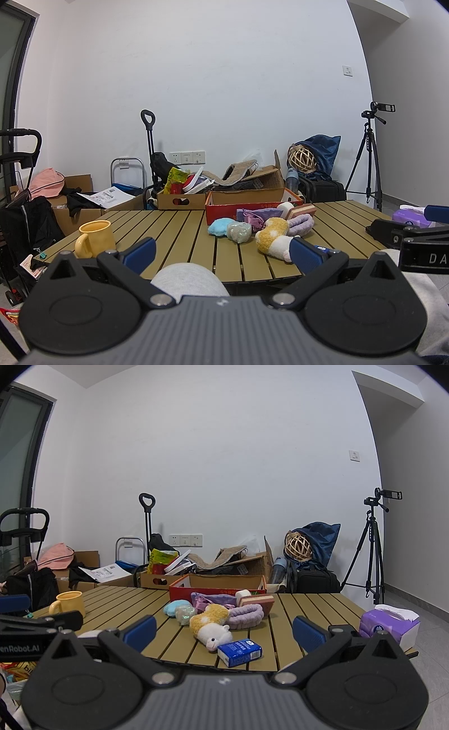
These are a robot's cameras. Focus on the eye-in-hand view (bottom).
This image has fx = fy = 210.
<question>Which sits further from the lens, the plush toy at pixel (210, 624) or the blue tissue pack at pixel (240, 652)?</question>
<answer>the plush toy</answer>
<question>For this image, determine the depth of pixel (161, 626). Give it in cm.</question>
<answer>approximately 53 centimetres</answer>
<question>How far from the camera would you say pixel (168, 450) is (cm)?</question>
<answer>approximately 138 centimetres</answer>
<question>Which is farther away in this picture, pixel (214, 416) or pixel (113, 552)?</question>
<answer>pixel (113, 552)</answer>
<question>What's the depth to pixel (174, 461) (cm)?</question>
<answer>approximately 139 centimetres</answer>
